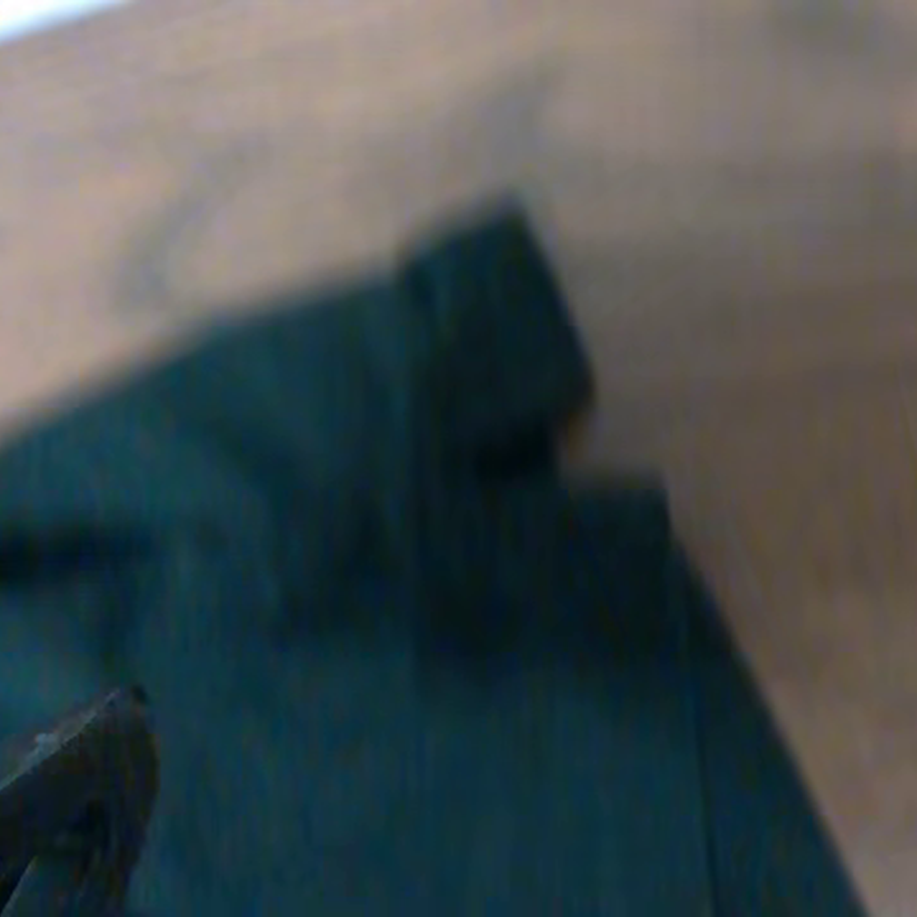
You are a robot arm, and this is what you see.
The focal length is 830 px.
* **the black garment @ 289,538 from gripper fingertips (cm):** 10.2
